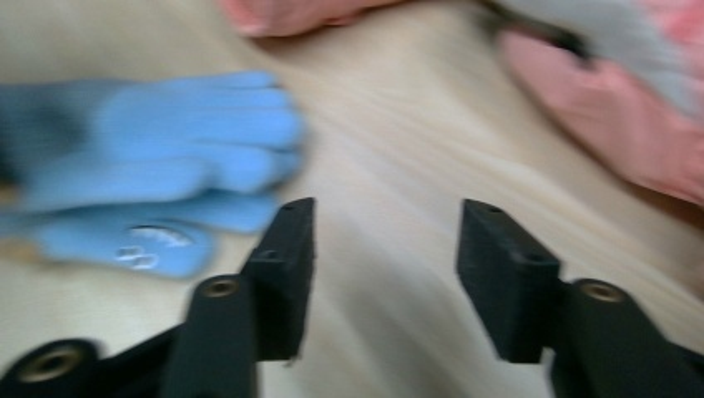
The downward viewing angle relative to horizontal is 59 deg.
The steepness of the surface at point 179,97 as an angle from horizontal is 16 deg.
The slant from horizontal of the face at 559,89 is 82 deg.
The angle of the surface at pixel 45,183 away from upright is 75 deg.
